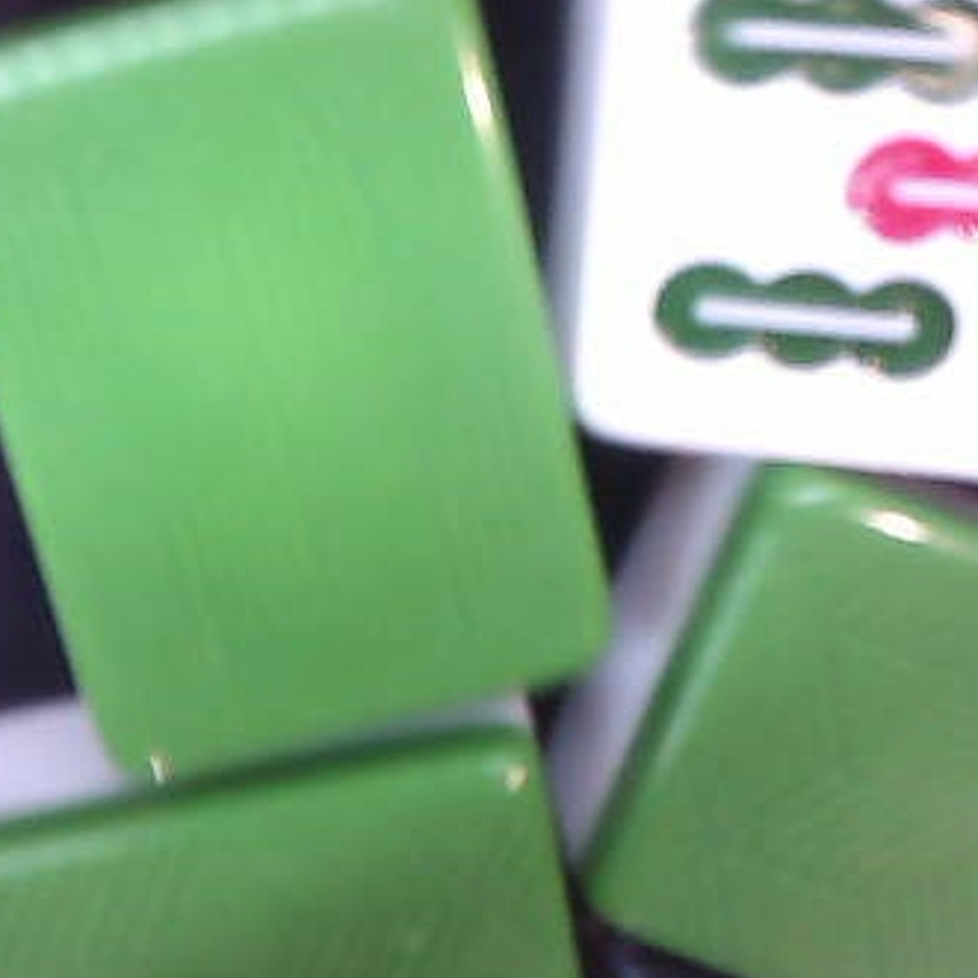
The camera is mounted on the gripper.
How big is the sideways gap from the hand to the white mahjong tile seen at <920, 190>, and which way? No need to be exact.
right by 4 cm

